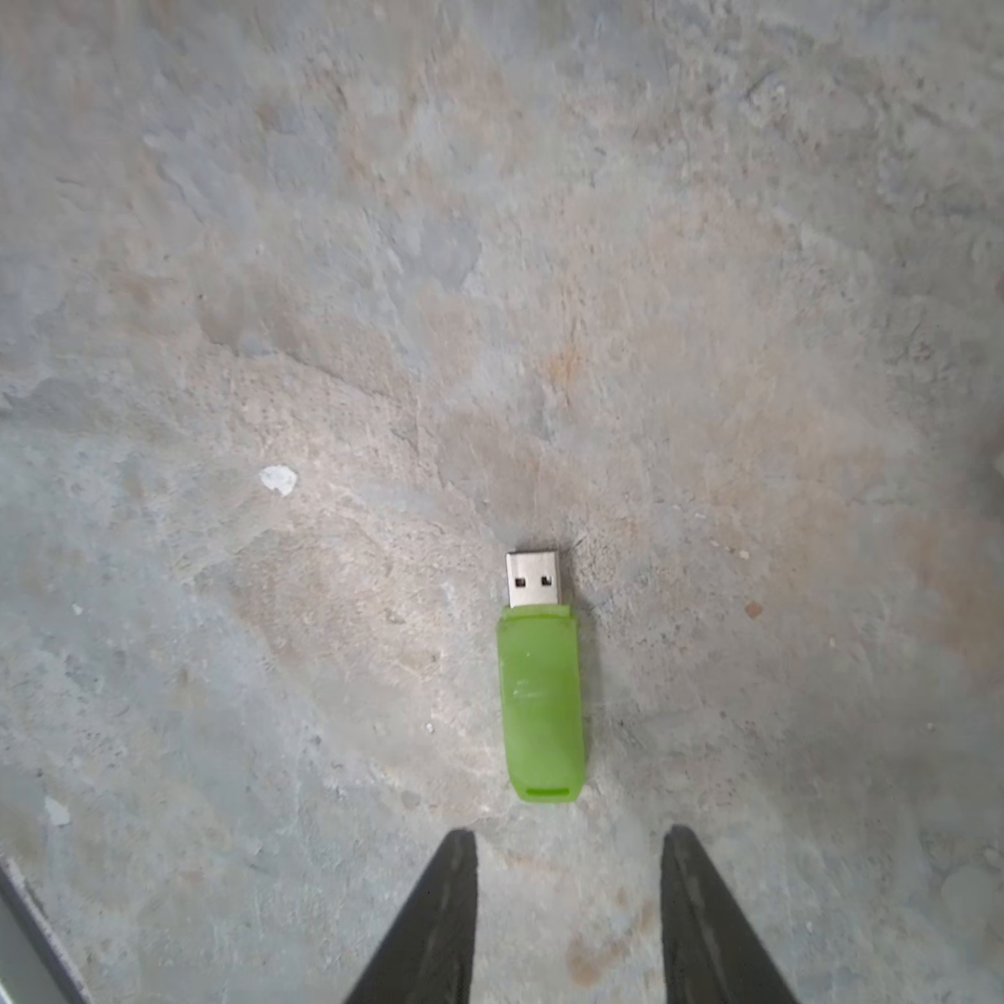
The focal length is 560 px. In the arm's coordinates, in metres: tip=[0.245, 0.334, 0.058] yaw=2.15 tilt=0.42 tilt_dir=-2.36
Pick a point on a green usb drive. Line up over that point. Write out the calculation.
Green usb drive: at (538, 636)
Where the gripper would land: (585, 756)
Error right in the picture ≈ -0.011 m
Error up in the picture ≈ 0.027 m
Picture right, in the arm's axes = (cos(yaw), sin(yaw)) = (cos(2.15), sin(2.15)) = (-0.547, 0.837)
Picture up, in the arm's axes = (-sin(yaw), cos(yaw)) = (-0.837, -0.547)
Move = error right × picture right + error up × picture up = -0.011 × (-0.547, 0.837) + 0.027 × (-0.837, -0.547) = (-0.017, -0.024) m
Target = tip + move = (0.245, 0.334) + (-0.017, -0.024) = (0.228, 0.310) m
Length of the move = √((-0.017)² + (-0.024)²) = 0.029 m
Already lined up (within 0.02 m)? 0.029 ≥ 0.02, so no
